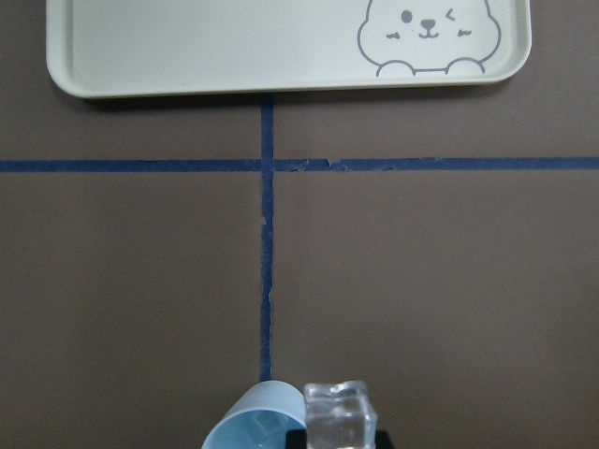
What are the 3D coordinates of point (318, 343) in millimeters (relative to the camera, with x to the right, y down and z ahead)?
(15, 95, 341)

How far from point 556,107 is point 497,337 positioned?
7.37 inches

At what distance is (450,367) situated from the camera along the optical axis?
33.7 cm

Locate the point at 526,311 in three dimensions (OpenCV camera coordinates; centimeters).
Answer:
(17.7, 6.9, 33.6)

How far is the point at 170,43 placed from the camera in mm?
350

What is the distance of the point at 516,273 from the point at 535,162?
89mm

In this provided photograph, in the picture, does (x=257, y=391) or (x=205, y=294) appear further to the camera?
(x=205, y=294)

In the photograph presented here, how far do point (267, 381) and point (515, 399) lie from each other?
0.19 metres

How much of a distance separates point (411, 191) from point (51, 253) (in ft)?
0.97

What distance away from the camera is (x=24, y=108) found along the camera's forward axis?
13.93 inches

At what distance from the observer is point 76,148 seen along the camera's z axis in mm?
352

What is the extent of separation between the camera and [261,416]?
32.9cm

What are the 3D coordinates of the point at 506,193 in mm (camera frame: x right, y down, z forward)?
(163, -23, 339)

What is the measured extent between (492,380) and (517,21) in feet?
0.93

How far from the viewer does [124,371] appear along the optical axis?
346 millimetres

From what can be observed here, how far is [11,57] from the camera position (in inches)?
14.00

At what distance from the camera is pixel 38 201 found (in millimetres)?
352

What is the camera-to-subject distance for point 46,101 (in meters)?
0.35

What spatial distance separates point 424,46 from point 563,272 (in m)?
0.21

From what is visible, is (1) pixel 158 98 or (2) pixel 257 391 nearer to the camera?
(2) pixel 257 391
